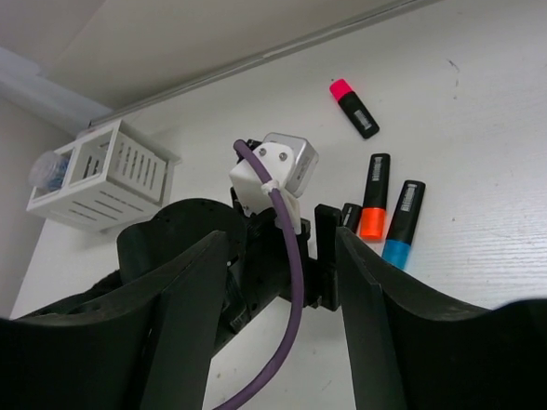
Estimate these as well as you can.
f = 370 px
The small white block near (282, 162) lies ahead of the gripper tips, along the gripper axis, by 10.5 cm.
